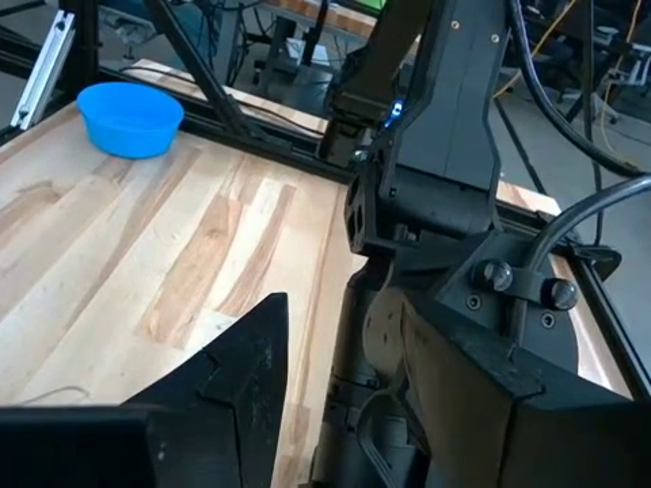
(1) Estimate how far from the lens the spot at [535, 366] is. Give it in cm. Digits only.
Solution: 7
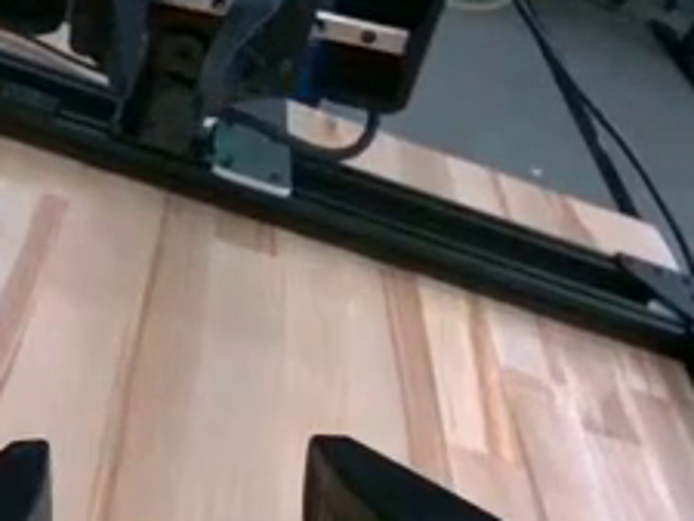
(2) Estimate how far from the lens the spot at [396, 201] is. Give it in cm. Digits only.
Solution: 69
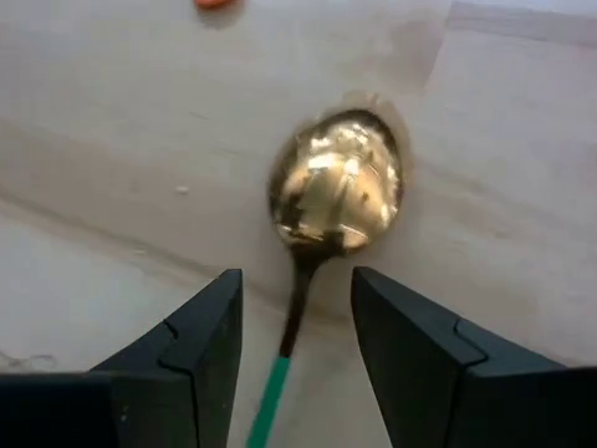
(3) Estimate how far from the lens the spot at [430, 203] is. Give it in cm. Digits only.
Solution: 13
